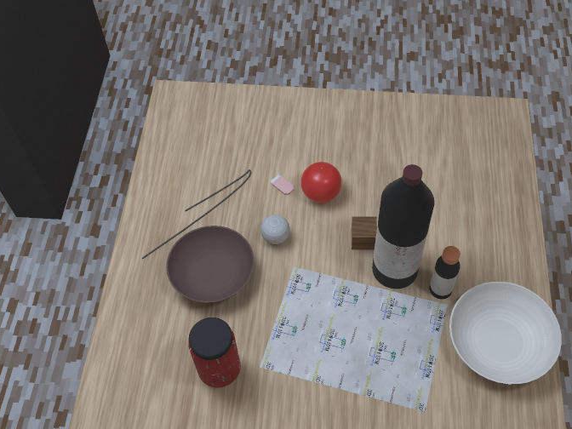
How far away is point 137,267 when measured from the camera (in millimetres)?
1442

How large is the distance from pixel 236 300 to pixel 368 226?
11.21 inches

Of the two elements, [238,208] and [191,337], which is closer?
[191,337]

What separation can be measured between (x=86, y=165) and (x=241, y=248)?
1135 millimetres

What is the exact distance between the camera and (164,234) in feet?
4.856

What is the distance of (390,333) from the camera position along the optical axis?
134.9 cm

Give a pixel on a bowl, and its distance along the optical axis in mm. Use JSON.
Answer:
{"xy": [210, 264], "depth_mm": 1436}

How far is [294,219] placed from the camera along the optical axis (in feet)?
4.886

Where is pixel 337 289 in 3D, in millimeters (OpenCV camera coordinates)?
(97, 141, 1401)

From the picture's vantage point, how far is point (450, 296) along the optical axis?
4.543ft

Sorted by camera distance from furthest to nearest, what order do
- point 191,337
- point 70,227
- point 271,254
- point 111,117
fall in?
point 111,117 → point 70,227 → point 271,254 → point 191,337

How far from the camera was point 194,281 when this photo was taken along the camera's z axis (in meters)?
1.416

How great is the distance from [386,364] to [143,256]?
0.505 m

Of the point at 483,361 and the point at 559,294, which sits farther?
the point at 559,294

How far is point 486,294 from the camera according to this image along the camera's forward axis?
1.356m

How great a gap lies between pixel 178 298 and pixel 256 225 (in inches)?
8.30

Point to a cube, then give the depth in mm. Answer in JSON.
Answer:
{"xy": [363, 232], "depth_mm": 1412}

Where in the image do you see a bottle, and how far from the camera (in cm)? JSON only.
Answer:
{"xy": [402, 229], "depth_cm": 122.2}

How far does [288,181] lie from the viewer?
1.530 meters

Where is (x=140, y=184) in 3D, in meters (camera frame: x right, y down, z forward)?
(-0.299, -0.062, 1.548)
